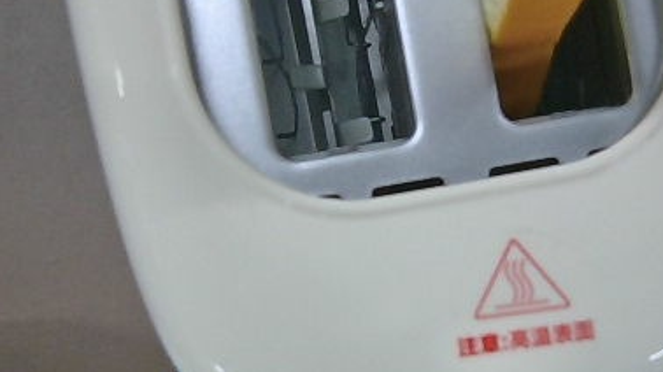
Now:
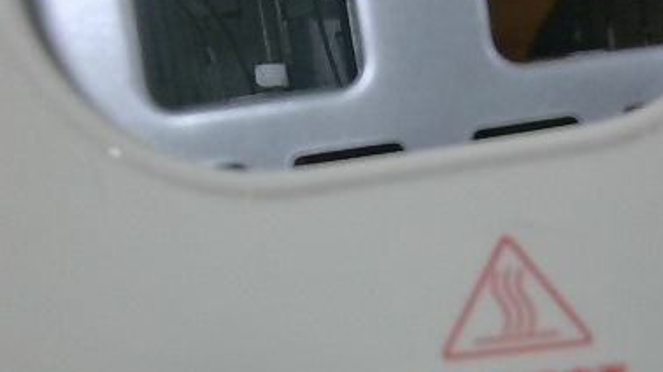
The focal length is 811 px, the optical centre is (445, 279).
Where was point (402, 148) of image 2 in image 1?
[443, 182]
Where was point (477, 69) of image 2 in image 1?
[491, 127]
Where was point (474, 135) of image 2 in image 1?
[490, 173]
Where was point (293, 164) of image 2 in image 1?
[372, 193]
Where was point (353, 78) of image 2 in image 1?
[408, 135]
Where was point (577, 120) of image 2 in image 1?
[558, 160]
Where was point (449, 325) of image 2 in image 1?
[478, 297]
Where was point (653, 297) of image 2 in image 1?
[610, 276]
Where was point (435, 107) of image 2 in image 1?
[464, 154]
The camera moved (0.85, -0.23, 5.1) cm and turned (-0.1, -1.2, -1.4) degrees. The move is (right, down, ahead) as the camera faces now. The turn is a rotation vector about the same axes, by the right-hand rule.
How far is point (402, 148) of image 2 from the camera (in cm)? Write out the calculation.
Match in image 1: (443, 182)
Lens distortion: small
Without the rotation = (443, 182) rotated by (0.1, 1.2, 1.4) degrees = (462, 181)
Parallax in x = 462 − 402 = 60 px
Pixels from centre = 462 − 445 = 17 px
Depth = (focal length × move right − pixels from centre × move ahead) ÷ parallax = (811 × 0.85 − 17 × 5.1) ÷ 60 = (689.35 − 86.7) ÷ 60 = 602.65 ÷ 60 = 10.0 cm
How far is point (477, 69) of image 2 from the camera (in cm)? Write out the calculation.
Match in image 1: (491, 127)
Lens distortion: small
Without the rotation = (491, 127) rotated by (0.1, 1.2, 1.4) degrees = (512, 127)
Parallax in y = 127 − 69 = 58 px
Pixels from centre = 127 − 279 = -152 px
Depth = (focal length × move down − pixels from centre × move ahead) ÷ parallax = (811 × (-0.23) − (-152) × 5.1) ÷ 58 = (-186.53 − (-775.2)) ÷ 58 = 588.67 ÷ 58 = 10.1 cm
